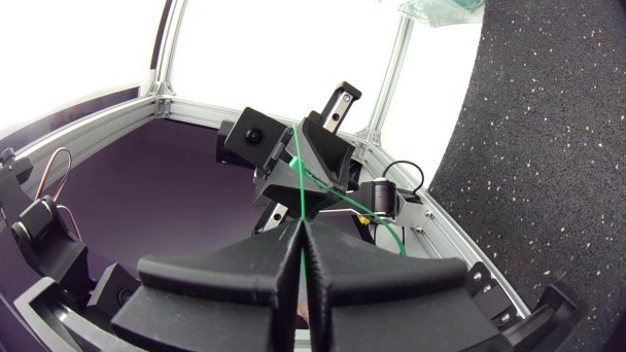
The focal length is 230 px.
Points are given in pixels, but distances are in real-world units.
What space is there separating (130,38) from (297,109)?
0.583 meters

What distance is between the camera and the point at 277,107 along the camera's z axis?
74.3cm

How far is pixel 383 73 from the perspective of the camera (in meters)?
0.721

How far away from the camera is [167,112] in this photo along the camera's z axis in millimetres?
631

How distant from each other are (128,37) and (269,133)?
1.923 feet

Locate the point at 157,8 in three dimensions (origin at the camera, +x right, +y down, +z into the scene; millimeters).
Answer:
(-464, -492, 444)

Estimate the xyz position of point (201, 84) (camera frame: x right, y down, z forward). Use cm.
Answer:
(-36.8, -29.7, 66.7)

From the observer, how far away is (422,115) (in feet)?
1.819

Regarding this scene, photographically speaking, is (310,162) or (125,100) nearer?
(310,162)

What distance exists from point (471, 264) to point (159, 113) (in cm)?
89.0

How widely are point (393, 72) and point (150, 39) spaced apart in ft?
2.601

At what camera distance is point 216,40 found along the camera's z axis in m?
0.616

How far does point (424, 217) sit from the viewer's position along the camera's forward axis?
436 mm

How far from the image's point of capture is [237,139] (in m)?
0.207

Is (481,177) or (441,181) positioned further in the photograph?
(441,181)

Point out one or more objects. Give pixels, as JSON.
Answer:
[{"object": "tie", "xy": [300, 184]}]

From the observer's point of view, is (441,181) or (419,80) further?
(419,80)

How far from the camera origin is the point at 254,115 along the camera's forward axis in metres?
0.201
